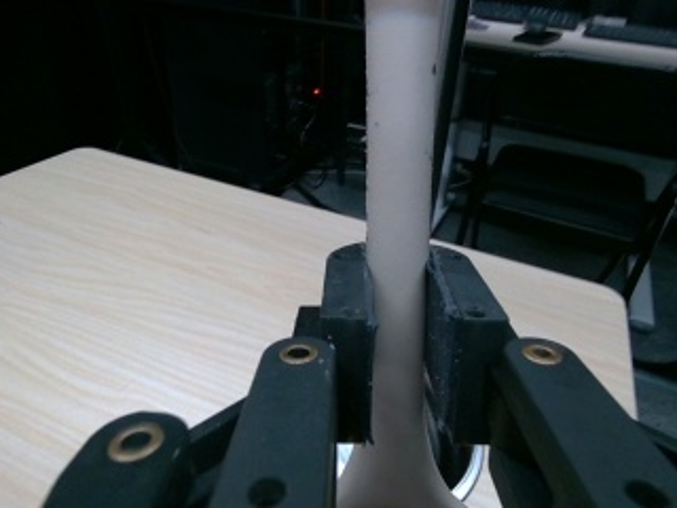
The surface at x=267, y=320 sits 17.1 inches from the camera.
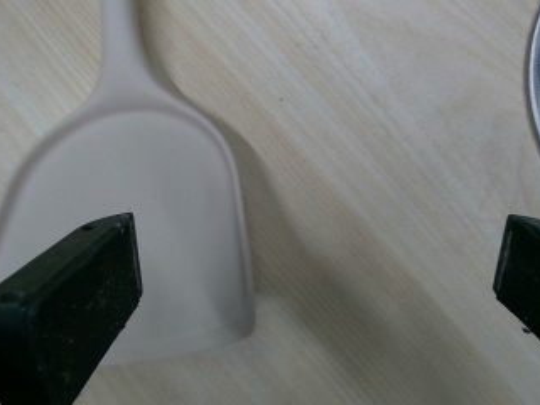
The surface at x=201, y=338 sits 6.0 inches from the camera.
